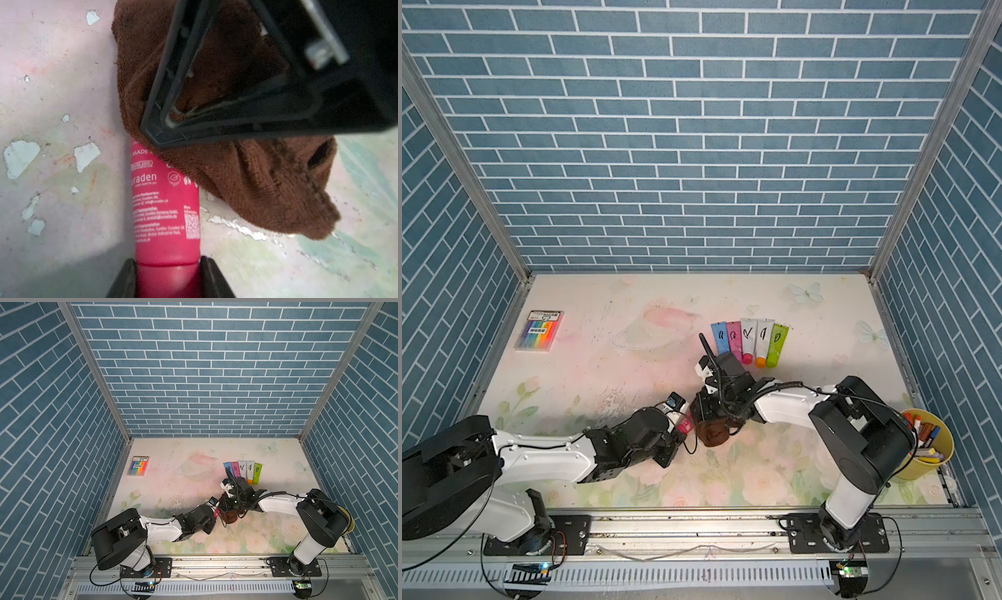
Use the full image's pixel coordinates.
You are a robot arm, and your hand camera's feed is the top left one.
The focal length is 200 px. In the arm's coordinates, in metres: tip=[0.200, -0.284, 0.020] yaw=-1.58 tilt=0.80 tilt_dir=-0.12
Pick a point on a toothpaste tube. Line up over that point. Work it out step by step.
Toothpaste tube: pixel (163, 199)
Where the gripper would land: (169, 259)
Error right in the image ≈ -0.004 m
Error up in the image ≈ 0.025 m
Image right, in the arm's axes = (cos(yaw), sin(yaw)) = (cos(-1.58), sin(-1.58)) = (-0.009, -1.000)
Image up, in the arm's axes = (-sin(yaw), cos(yaw)) = (1.000, -0.009)
Move = error right × image right + error up × image up = -0.004 × (-0.009, -1.000) + 0.025 × (1.000, -0.009) = (0.025, 0.004) m
New position = tip + move = (0.200, -0.284) + (0.025, 0.004) = (0.225, -0.280) m
Length of the move = √(0.025² + 0.004²) = 0.025 m
Lined up already (within 0.02 m)? 0.025 ≥ 0.02, so no
